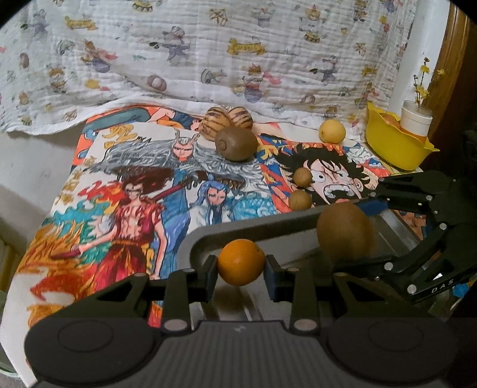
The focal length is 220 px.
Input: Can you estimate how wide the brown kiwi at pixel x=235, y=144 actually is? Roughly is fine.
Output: around 61 mm
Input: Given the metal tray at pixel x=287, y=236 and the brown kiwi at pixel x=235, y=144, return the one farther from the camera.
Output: the brown kiwi
